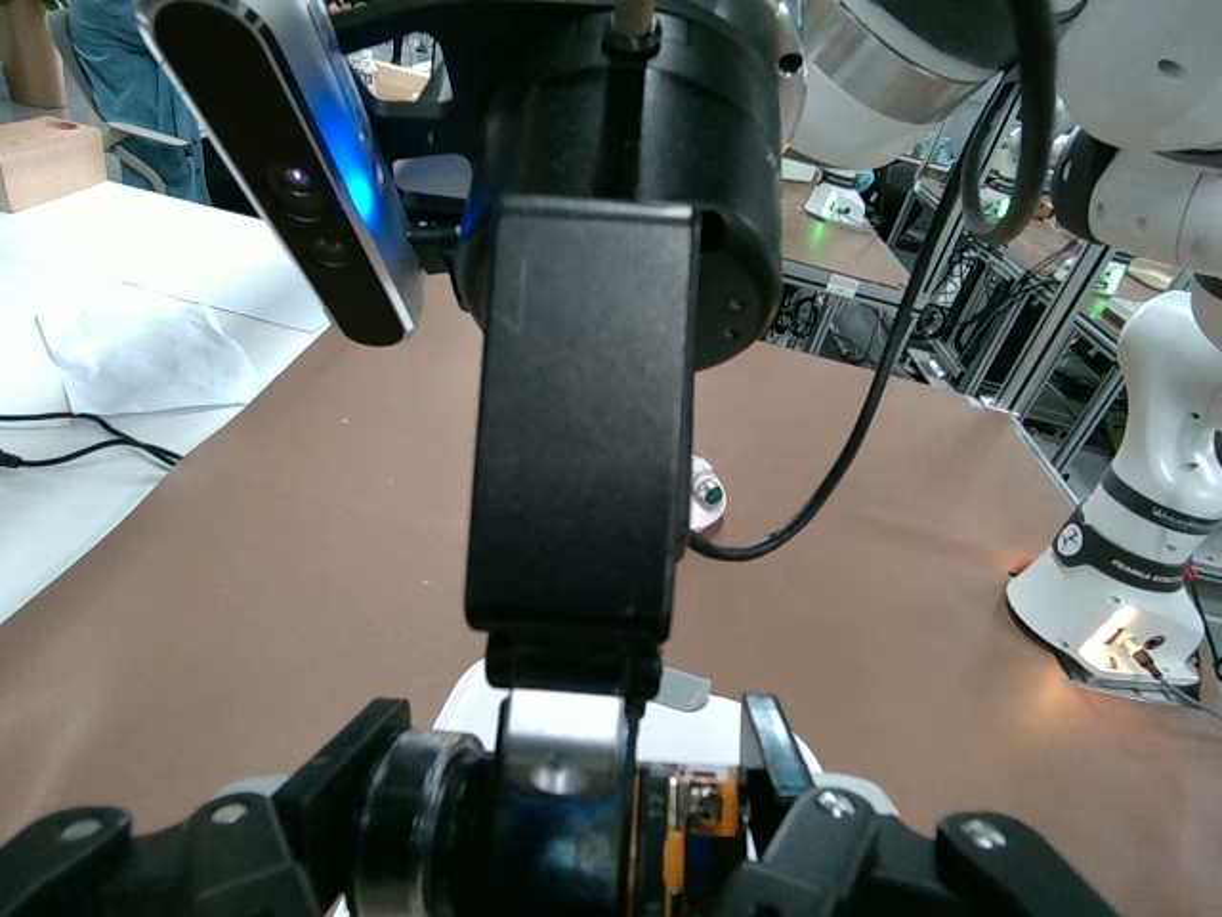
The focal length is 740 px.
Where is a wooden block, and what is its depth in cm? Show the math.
Location: (52, 157)
Opposite edges: (41, 119), (54, 196)
Apparent span = √((54 - 41)² + (196 - 119)²) = 78 px
Real span ≈ 13.2 cm
Distance from the camera = focal length · real span / apparent span = 740 · 13.2 / 78 = 125.2 cm
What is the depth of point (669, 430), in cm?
12.4
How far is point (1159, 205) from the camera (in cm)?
42.0
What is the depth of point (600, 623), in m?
0.120
